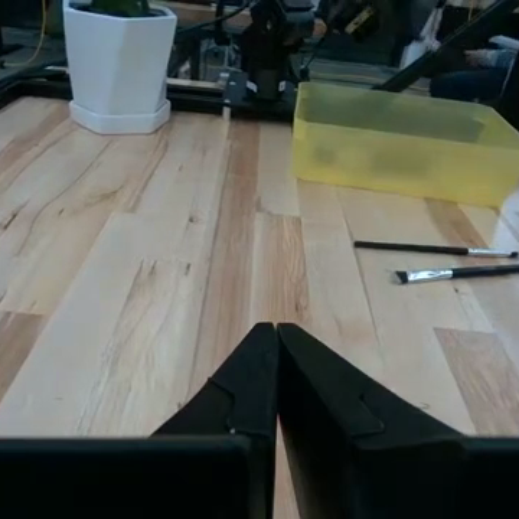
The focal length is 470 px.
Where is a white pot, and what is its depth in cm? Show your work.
Location: (117, 48)
Edges: (70, 66), (165, 72)
Span in pixels = √((165 - 70)² + (72 - 66)²) = 95 px
Physical span ≈ 11.5 cm
Depth = focal length · physical span / span in pixels = 470 · 11.5 / 95 = 56.9 cm
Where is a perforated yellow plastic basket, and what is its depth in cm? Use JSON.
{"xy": [405, 144], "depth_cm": 48.1}
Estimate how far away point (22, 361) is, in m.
0.277
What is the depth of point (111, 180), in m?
0.485
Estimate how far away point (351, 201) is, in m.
0.493
